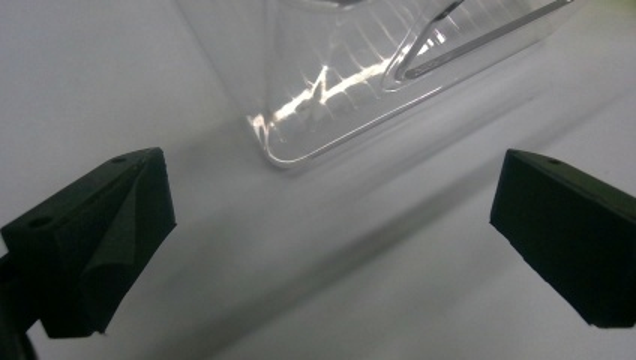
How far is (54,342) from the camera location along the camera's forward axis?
0.266ft

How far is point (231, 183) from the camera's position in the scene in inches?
4.45

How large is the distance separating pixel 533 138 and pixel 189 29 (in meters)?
0.149

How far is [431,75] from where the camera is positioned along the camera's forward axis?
140mm

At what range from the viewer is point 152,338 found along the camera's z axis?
0.096 metres

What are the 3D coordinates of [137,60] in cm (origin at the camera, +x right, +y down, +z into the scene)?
(-6.7, -4.5, 12.0)

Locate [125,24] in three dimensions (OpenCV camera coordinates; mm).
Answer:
(-74, -60, 124)

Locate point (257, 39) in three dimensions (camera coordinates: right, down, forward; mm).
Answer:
(-25, -57, 131)

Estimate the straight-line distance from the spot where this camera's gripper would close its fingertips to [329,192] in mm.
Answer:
14

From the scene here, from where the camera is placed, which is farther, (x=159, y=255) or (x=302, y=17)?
(x=302, y=17)

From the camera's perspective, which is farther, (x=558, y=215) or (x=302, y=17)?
(x=302, y=17)

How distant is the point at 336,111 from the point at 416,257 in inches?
2.44

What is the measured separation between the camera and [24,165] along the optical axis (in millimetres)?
104

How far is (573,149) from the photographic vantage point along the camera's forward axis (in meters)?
0.141

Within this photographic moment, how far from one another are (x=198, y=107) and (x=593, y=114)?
0.172 m

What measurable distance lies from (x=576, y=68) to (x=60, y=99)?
0.219 metres

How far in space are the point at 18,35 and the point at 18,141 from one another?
42 mm

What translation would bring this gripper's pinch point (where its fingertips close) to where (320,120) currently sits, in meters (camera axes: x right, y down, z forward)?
(-0.004, -0.018, 0.018)

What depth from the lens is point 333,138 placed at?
4.88 inches

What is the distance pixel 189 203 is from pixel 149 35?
0.226 feet

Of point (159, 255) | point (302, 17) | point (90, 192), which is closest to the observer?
point (90, 192)

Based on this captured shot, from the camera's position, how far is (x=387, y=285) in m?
0.112

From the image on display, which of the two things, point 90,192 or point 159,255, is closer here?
point 90,192

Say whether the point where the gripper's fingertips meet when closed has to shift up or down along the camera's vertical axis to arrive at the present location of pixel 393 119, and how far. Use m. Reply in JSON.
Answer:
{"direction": "up", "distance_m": 0.020}

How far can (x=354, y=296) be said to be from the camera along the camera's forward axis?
0.358 feet

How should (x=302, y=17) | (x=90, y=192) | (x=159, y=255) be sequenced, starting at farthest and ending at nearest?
(x=302, y=17) → (x=159, y=255) → (x=90, y=192)

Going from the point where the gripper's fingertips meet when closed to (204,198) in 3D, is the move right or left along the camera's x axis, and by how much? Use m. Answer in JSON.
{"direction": "left", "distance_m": 0.043}
